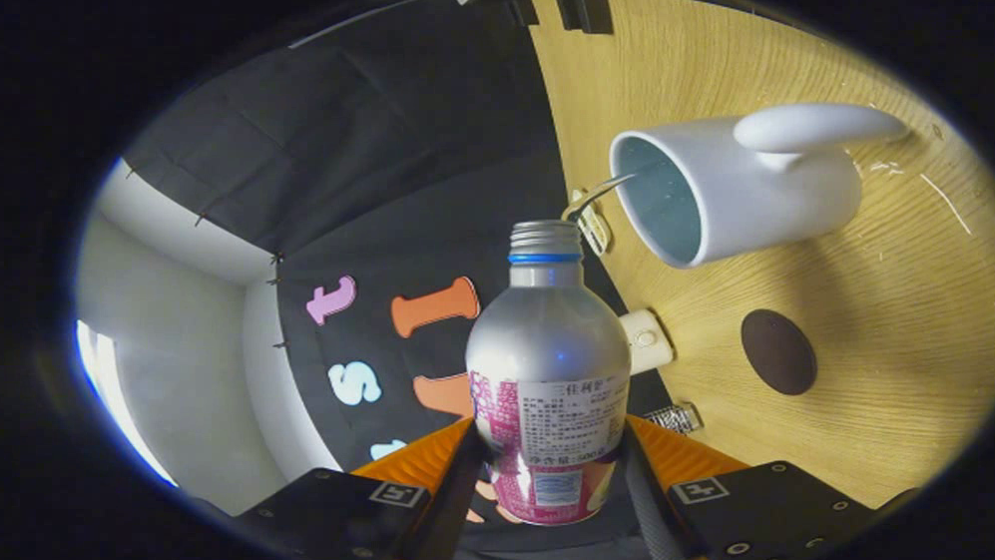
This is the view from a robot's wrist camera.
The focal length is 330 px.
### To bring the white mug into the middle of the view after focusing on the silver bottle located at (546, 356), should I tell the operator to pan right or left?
right

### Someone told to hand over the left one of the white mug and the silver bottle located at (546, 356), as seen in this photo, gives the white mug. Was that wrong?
yes

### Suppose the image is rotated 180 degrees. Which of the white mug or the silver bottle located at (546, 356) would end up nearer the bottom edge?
the white mug

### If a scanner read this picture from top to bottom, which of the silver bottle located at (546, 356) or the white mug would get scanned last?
the silver bottle

